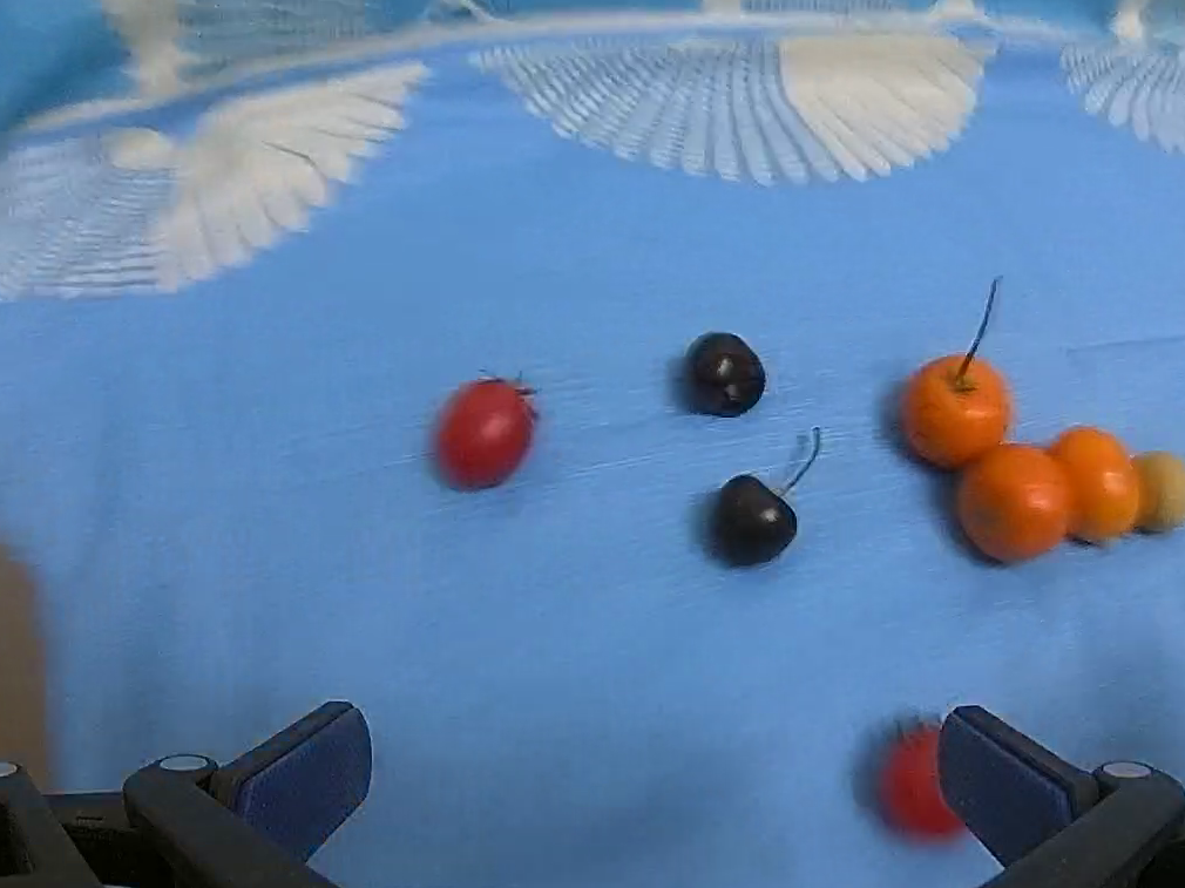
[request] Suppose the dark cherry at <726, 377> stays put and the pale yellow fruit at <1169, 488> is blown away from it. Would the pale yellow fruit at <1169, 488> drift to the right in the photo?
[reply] Yes
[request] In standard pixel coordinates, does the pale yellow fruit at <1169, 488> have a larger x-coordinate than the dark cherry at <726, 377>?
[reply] Yes
